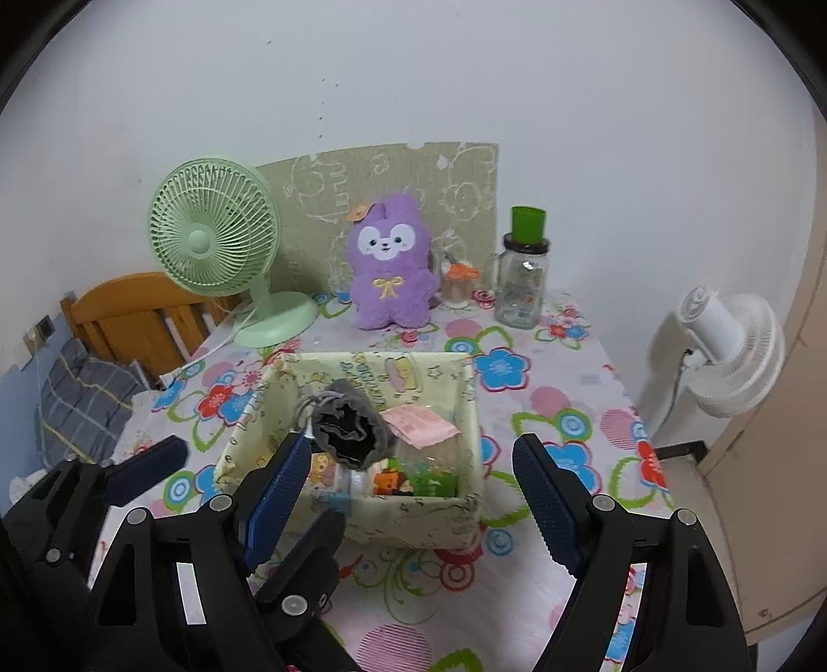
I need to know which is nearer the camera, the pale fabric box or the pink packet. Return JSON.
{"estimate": "pale fabric box"}
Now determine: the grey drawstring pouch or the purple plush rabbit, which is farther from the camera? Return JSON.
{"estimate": "purple plush rabbit"}
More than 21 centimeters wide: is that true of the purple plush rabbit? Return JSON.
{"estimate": false}
